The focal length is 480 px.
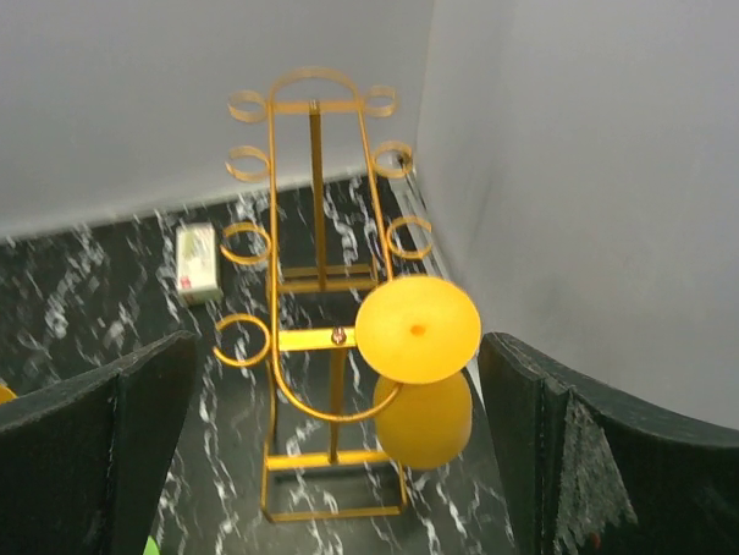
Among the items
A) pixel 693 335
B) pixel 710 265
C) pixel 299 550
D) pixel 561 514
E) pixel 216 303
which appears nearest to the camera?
pixel 561 514

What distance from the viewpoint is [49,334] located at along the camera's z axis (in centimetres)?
65.3

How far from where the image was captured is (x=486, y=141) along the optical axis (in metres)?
0.558

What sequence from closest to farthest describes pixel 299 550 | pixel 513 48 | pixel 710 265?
pixel 710 265 → pixel 513 48 → pixel 299 550

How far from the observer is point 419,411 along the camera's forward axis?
341 millimetres

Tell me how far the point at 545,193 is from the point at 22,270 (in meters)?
0.739

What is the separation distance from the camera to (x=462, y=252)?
70.6 cm

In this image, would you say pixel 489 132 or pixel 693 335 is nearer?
pixel 693 335

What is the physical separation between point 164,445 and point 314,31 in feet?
2.176

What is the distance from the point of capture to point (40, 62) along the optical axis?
59.7 cm

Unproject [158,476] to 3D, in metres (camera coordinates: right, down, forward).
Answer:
(-0.052, 0.049, 0.115)

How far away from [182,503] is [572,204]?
516 millimetres

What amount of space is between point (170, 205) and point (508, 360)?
777mm

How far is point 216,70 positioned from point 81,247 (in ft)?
1.137

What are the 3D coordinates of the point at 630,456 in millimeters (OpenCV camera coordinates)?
(38, 26, 69)

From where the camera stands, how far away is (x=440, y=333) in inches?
11.33

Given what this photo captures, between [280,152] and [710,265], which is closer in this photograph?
[710,265]

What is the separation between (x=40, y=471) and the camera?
7.1cm

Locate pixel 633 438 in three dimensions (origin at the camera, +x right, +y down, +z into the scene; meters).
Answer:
(0.038, 0.023, 0.069)

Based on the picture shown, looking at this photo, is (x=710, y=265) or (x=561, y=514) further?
(x=710, y=265)

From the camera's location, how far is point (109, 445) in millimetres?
92

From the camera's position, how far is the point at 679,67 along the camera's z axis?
0.912 ft

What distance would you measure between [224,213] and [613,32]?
0.616 metres
